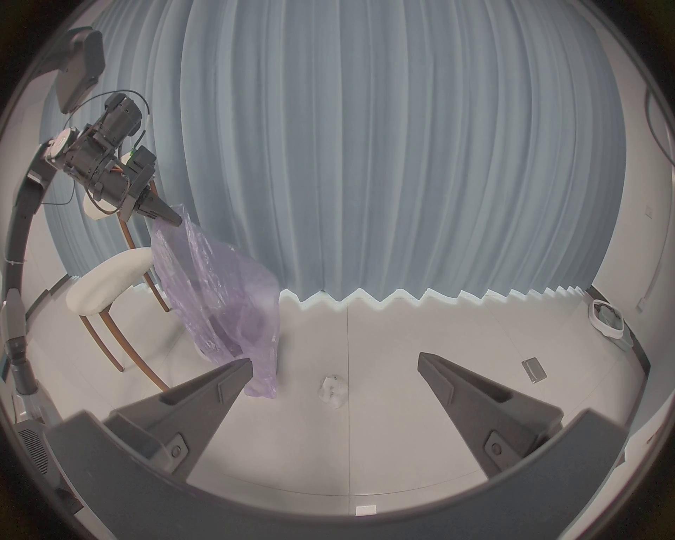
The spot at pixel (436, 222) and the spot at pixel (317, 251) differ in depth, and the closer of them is the spot at pixel (436, 222).
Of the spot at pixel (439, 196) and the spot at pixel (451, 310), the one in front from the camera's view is the spot at pixel (439, 196).
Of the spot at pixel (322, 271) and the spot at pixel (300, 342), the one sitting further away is the spot at pixel (322, 271).
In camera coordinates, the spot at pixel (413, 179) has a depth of 57.2 centimeters.
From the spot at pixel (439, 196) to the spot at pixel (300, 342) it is 80.3 centimeters.
